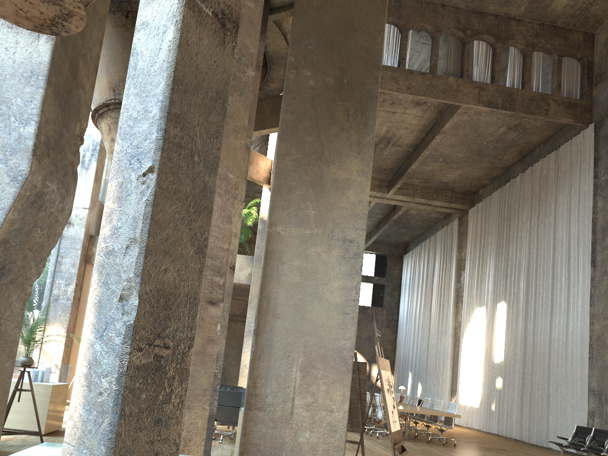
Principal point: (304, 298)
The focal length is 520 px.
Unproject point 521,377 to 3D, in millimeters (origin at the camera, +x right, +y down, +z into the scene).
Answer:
(6525, 2368, 15689)

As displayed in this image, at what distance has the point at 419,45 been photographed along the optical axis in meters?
19.1

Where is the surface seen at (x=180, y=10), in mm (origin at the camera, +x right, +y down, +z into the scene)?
(-488, -1134, 2058)

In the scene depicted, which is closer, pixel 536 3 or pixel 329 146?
pixel 329 146

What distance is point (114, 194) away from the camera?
6.86 ft

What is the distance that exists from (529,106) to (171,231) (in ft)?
47.7

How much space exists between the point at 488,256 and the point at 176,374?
18.6m

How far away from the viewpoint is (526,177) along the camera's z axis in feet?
55.7

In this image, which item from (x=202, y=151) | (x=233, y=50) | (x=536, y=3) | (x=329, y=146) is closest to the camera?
(x=202, y=151)

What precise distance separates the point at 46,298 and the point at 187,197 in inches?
1624

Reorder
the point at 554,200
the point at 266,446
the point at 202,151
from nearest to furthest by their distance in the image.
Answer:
the point at 202,151 < the point at 266,446 < the point at 554,200

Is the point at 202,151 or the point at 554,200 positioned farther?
the point at 554,200

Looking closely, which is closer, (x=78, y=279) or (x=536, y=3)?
(x=78, y=279)

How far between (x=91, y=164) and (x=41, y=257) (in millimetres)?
6998

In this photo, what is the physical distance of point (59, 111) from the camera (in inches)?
227

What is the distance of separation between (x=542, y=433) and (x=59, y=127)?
1381cm

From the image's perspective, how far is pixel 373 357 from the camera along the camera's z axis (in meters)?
29.7

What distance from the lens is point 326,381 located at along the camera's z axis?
18.1 feet

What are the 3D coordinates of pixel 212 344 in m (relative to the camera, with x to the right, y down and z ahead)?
(-0.85, 0.43, 4.85)

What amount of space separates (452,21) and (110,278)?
14.9 meters

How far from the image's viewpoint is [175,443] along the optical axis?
202 centimetres

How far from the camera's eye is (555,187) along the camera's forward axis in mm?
15178

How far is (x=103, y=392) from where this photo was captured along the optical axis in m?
1.88
